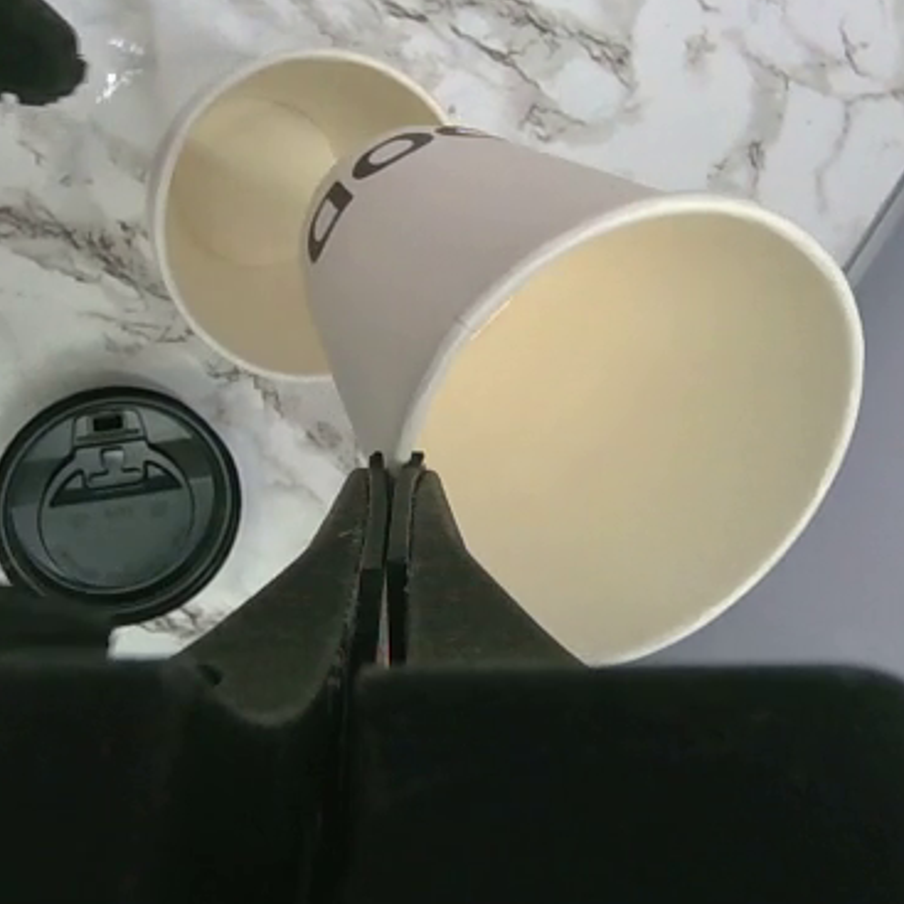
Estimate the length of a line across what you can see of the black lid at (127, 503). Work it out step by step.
Physical span ≈ 9.2 cm
Endpoints: (4, 456), (229, 543)
Span in pixels = √((229 - 4)² + (543 - 456)²) = 241 px
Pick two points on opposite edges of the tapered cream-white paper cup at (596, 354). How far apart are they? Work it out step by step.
Physical span ≈ 11.4 cm
Endpoints: (380, 141), (789, 544)
Span in pixels = √((789 - 380)² + (544 - 141)²) = 574 px
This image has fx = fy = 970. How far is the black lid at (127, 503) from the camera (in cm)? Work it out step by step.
Depth = focal length × physical span / span in pixels = 970 × 9.2 / 241 = 37.0 cm
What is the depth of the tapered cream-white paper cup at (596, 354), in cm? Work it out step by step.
Depth = focal length × physical span / span in pixels = 970 × 11.4 / 574 = 19.3 cm
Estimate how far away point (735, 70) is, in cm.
45.4
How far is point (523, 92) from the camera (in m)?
0.419
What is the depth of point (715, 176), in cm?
46.5
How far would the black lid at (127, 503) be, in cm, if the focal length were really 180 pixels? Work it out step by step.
Depth = focal length × physical span / span in pixels = 180 × 9.2 / 241 = 6.9 cm
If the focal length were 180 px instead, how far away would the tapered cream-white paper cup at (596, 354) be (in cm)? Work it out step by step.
Depth = focal length × physical span / span in pixels = 180 × 11.4 / 574 = 3.6 cm
